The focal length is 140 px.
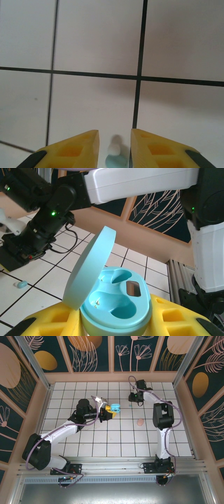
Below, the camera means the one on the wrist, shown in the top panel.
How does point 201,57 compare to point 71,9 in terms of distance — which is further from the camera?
point 71,9

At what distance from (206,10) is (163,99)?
80 millimetres

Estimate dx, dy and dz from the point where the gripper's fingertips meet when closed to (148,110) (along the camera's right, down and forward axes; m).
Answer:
(0.031, -0.012, 0.031)

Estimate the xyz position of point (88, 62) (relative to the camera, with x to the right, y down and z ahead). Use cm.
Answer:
(-2.4, -2.4, 14.3)

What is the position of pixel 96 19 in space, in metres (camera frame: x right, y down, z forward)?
(-0.016, -0.068, 0.141)

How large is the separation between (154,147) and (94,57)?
0.101m

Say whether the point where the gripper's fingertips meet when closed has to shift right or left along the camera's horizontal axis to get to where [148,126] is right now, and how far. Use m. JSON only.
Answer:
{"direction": "right", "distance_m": 0.031}

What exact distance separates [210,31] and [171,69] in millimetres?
41

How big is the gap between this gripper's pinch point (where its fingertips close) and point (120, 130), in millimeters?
41

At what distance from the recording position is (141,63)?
0.415 feet

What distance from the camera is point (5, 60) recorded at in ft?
0.601

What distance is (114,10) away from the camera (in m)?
0.134

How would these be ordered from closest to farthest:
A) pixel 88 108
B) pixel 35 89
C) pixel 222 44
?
pixel 222 44, pixel 88 108, pixel 35 89

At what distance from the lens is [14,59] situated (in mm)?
178

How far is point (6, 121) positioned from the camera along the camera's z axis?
0.598ft

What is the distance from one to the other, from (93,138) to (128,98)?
6.2cm

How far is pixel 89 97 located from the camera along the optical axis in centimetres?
14.3

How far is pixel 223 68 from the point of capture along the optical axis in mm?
106

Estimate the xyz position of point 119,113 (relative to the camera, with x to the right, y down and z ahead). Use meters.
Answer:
(0.007, 0.027, 0.133)

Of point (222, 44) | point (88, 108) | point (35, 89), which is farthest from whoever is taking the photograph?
point (35, 89)

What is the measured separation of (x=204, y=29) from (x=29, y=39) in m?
0.187

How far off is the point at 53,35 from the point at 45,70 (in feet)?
0.135

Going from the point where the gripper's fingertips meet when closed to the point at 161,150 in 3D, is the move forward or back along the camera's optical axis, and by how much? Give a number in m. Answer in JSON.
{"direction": "back", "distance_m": 0.022}

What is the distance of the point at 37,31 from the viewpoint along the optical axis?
0.165 m

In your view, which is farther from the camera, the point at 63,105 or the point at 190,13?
the point at 63,105

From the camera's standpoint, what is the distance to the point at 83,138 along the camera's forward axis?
7.6cm

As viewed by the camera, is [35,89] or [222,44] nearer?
[222,44]
